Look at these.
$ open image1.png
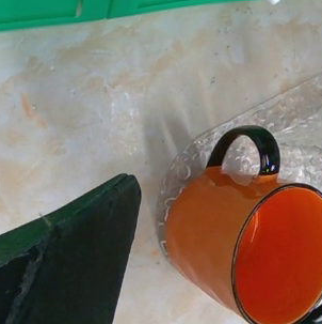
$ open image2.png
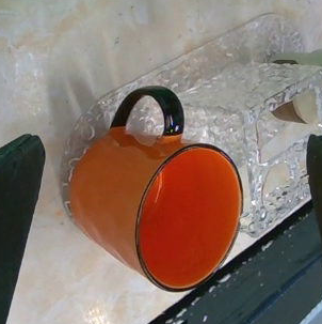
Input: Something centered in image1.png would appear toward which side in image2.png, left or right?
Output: Left
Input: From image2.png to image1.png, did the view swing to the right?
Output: No
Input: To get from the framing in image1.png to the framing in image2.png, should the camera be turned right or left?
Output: Right
